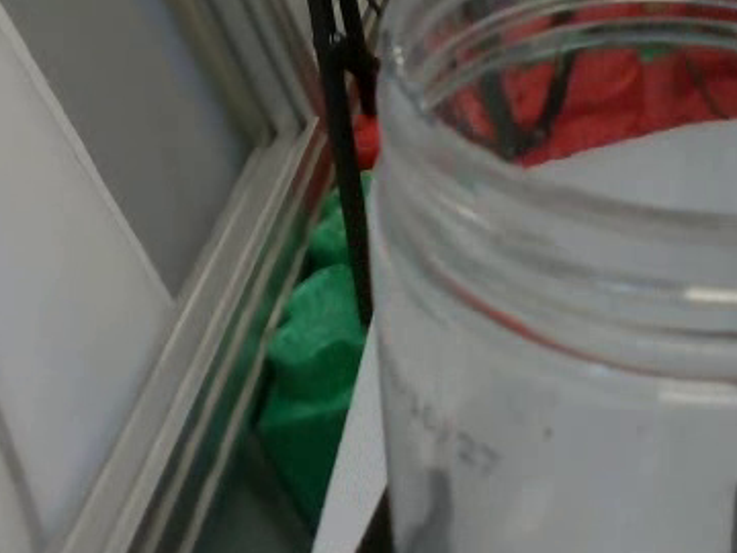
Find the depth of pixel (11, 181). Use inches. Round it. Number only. 31
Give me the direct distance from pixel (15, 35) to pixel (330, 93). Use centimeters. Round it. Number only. 22
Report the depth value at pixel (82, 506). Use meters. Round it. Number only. 0.73
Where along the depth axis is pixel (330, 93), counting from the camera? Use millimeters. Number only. 808
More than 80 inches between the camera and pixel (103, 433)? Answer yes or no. No.
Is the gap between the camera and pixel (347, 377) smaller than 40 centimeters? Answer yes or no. No.
